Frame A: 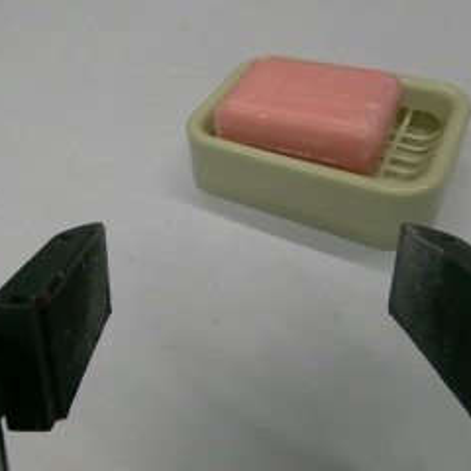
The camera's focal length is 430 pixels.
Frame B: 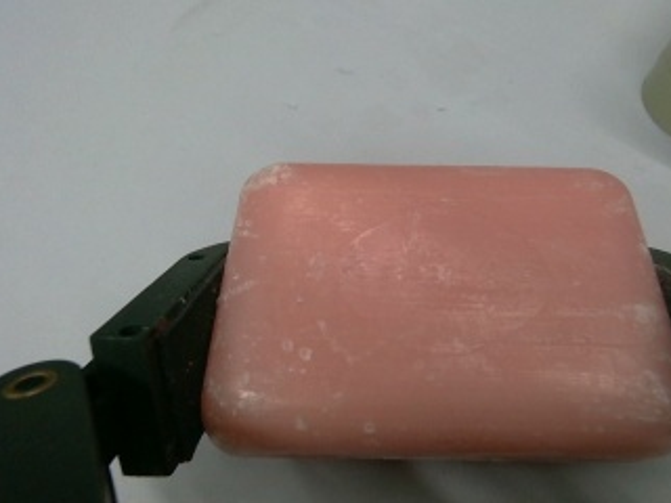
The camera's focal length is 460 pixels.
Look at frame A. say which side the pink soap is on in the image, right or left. Right
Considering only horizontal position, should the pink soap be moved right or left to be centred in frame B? Left
